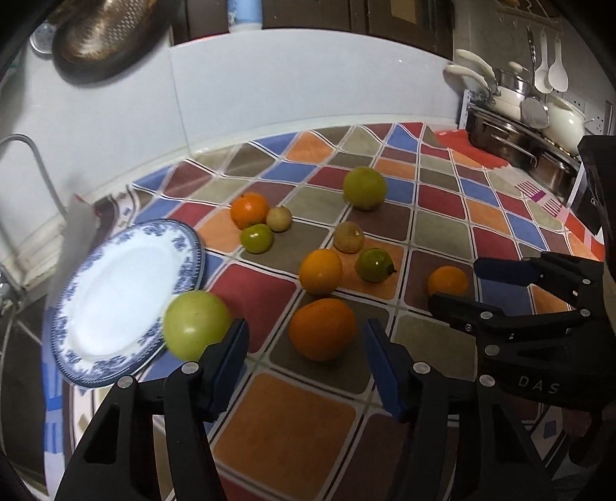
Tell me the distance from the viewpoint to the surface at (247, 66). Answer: Around 28.2 centimeters
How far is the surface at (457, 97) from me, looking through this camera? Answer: Around 46.7 centimeters
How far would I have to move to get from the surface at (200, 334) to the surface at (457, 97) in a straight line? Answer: Around 81.7 centimeters
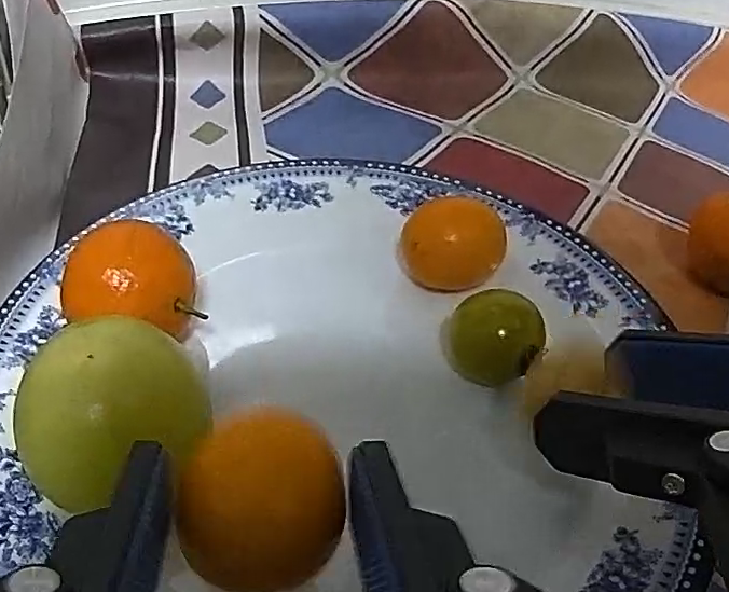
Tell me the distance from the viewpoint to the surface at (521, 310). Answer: Around 19.0 centimeters
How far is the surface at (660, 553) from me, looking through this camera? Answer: Around 14.9 centimeters
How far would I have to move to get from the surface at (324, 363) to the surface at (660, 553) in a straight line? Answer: Around 11.2 centimeters
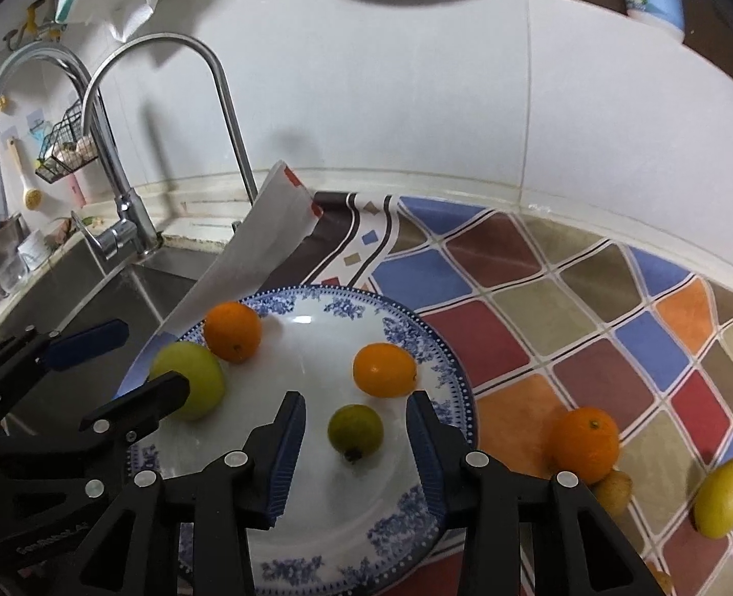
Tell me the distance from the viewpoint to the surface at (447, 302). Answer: Around 23.7 centimeters
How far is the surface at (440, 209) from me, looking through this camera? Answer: Around 26.9 centimeters
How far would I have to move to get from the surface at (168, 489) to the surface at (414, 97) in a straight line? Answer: Around 30.3 centimeters
